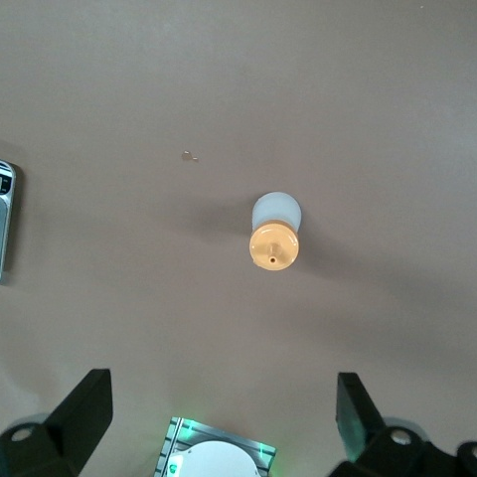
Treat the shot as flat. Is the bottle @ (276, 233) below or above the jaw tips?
In the shot, the bottle @ (276, 233) is above the jaw tips.
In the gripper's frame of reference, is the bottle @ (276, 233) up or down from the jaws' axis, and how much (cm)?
3.9 centimeters up in the wrist view.
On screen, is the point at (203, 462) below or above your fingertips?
The point at (203, 462) appears below the fingertips in the camera image.
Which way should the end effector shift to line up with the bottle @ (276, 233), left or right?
Right, no doubt.
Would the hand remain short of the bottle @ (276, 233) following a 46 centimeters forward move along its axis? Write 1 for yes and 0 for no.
0
